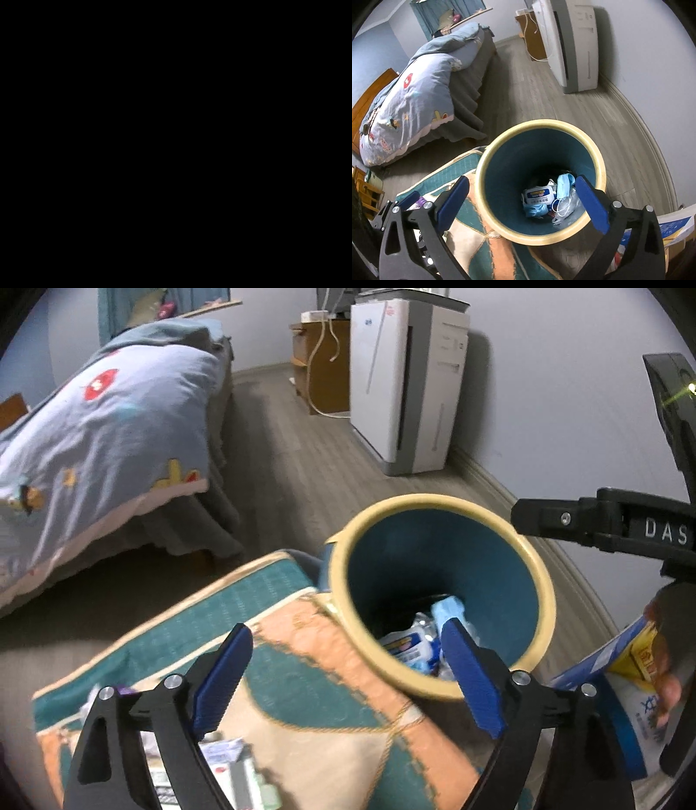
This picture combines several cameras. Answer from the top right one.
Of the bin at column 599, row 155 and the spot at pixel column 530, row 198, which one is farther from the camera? the spot at pixel column 530, row 198
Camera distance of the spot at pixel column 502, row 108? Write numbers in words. eighty-one centimetres
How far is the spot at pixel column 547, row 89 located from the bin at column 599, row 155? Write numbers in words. sixty-eight centimetres
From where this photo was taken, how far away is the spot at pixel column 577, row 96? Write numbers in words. sixty-nine centimetres
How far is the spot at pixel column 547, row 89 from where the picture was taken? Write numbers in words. seventy-nine centimetres
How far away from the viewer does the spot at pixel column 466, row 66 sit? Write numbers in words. sixty centimetres
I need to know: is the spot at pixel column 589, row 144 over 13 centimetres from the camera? yes
